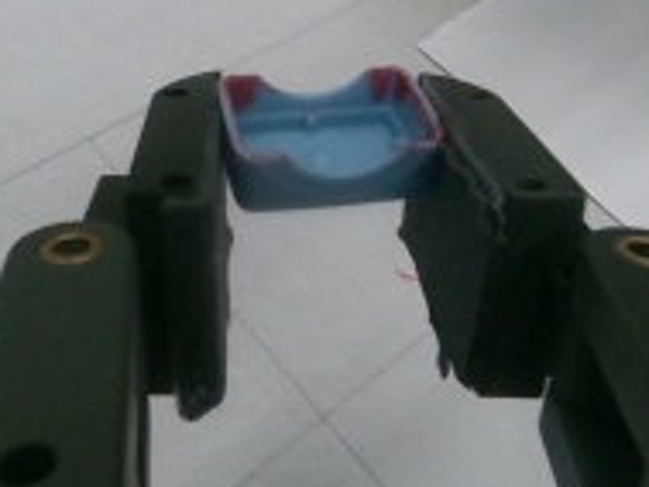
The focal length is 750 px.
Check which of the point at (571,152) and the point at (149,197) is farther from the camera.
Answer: The point at (571,152)
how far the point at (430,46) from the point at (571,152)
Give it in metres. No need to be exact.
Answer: 0.05 m
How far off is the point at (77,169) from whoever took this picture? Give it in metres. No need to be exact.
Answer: 0.18 m
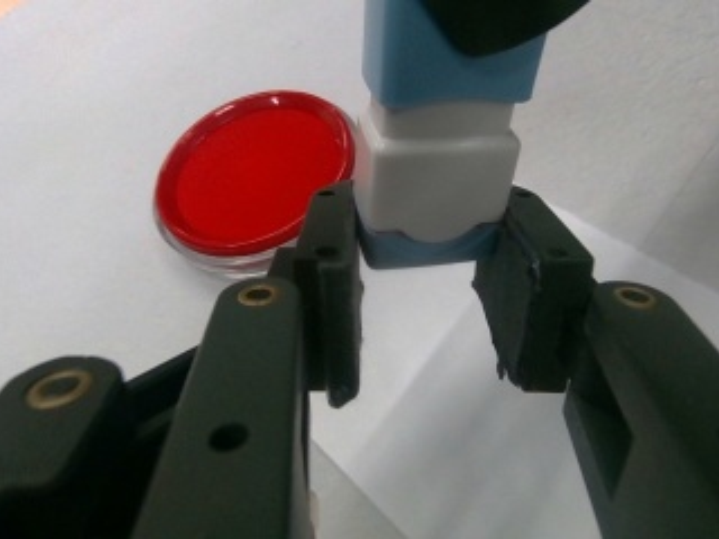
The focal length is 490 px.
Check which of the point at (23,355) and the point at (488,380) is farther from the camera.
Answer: The point at (23,355)
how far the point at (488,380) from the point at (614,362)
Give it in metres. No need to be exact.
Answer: 0.07 m
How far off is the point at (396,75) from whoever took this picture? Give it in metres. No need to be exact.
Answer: 0.07 m
